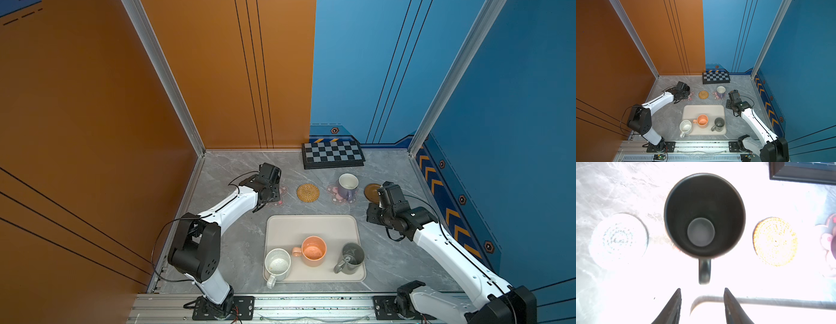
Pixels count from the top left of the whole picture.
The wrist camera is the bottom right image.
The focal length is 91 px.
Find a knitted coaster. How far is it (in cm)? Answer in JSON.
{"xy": [618, 240], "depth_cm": 18.2}
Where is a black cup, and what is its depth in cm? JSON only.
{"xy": [704, 215], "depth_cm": 18.2}
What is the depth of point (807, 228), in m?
0.22
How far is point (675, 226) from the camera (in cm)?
11.8
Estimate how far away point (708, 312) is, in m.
0.18
